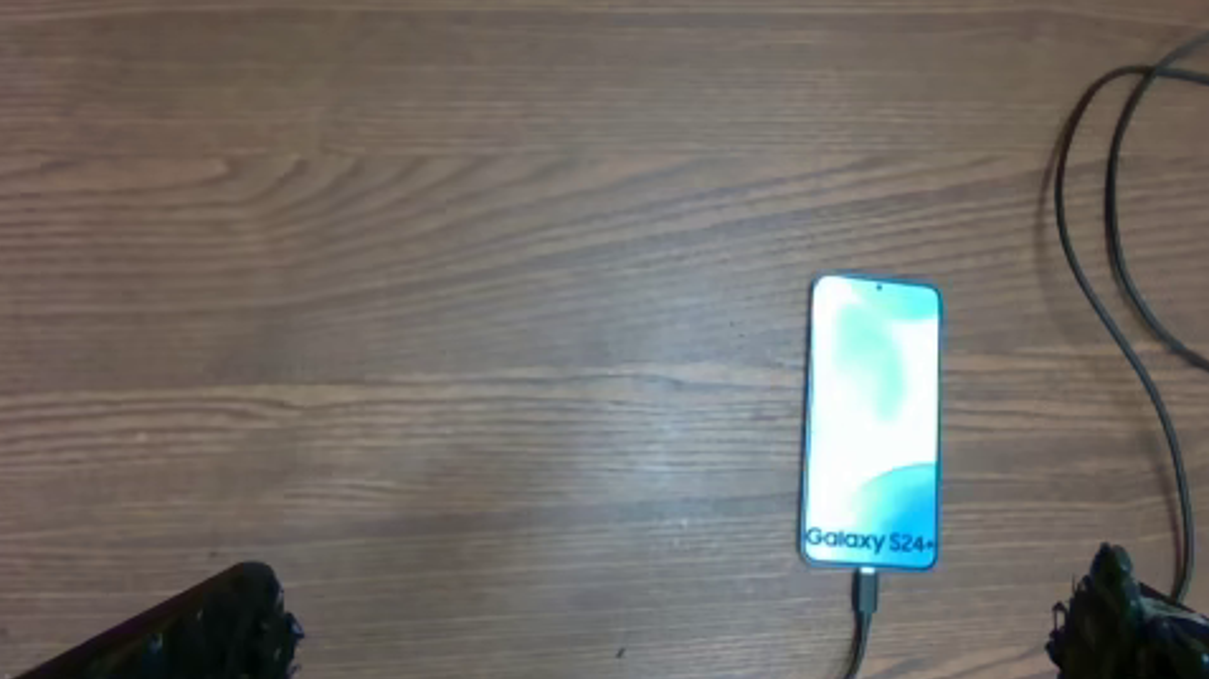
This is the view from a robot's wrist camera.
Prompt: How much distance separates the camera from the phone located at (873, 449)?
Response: 44.8 centimetres

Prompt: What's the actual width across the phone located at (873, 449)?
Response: 7.4 centimetres

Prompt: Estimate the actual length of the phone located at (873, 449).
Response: 15.8 centimetres

